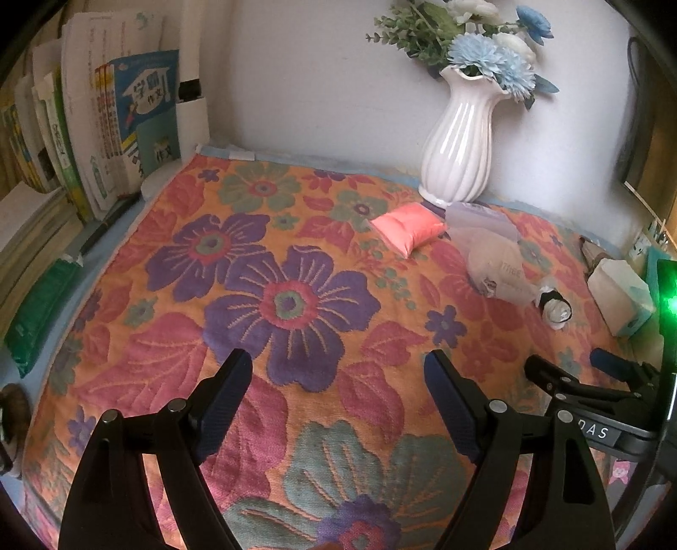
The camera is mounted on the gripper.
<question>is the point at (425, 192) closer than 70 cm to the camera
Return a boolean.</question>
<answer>True</answer>
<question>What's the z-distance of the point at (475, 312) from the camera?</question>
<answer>18.4 cm.</answer>
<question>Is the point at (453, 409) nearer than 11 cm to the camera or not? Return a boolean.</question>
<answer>True</answer>
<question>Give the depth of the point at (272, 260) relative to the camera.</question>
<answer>20.0 cm.</answer>
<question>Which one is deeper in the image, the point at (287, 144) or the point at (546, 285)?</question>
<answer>The point at (287, 144).</answer>
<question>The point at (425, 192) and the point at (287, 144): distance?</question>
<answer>22.8 cm.</answer>
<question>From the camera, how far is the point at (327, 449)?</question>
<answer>11.1 cm.</answer>
